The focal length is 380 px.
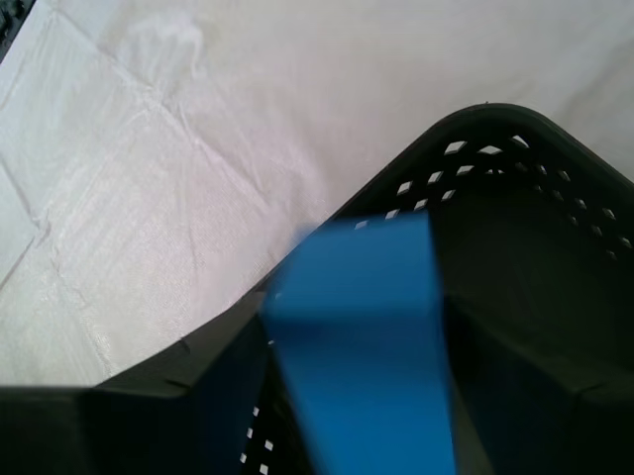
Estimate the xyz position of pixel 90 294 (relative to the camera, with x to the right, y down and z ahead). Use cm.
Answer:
(-20.1, 4.7, 33.1)

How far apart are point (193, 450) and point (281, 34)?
0.288 metres

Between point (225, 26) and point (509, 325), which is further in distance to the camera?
point (225, 26)

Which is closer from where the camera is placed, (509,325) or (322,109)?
(509,325)

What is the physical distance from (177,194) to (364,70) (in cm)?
16.8

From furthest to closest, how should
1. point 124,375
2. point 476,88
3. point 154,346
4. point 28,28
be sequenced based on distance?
point 28,28
point 154,346
point 476,88
point 124,375

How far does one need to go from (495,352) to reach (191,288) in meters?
0.234

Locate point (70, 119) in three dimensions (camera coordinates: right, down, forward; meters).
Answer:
(-0.273, -0.131, 0.412)

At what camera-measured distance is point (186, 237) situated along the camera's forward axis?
28.6 centimetres

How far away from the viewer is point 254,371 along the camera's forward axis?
8.8cm

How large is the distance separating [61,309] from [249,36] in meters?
0.291

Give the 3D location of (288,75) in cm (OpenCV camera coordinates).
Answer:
(-2.4, -11.5, 26.8)

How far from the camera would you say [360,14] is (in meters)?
0.247

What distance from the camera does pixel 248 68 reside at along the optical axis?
0.952 feet

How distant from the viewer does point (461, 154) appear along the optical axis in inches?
6.25

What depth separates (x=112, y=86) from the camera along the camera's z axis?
0.383 m

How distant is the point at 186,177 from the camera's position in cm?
29.9

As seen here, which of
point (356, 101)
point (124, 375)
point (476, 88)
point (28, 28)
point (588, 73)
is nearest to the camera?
point (124, 375)

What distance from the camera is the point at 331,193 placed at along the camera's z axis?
232mm

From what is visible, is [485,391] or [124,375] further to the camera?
[485,391]

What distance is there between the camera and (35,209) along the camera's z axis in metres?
0.411

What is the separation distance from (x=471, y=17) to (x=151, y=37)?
0.302 m

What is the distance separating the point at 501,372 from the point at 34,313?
0.435m
